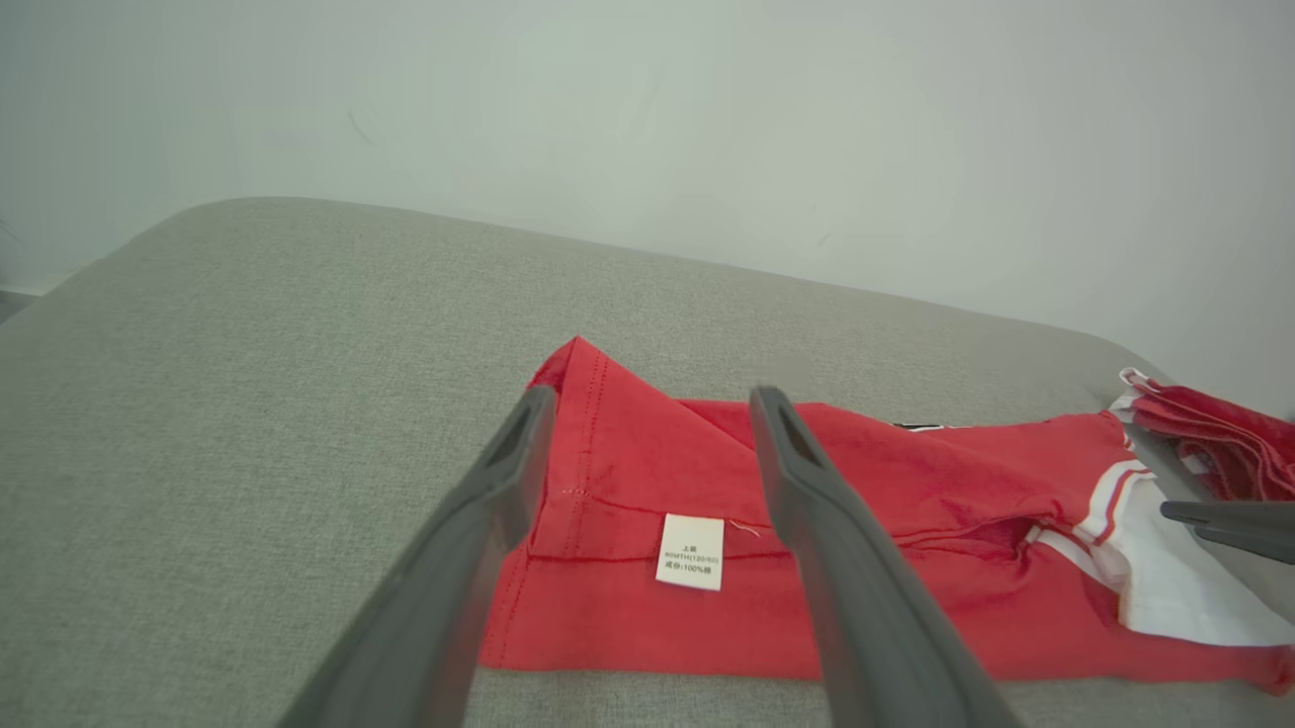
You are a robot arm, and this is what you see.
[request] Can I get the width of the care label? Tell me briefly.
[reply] Around 25 mm, I'd say.
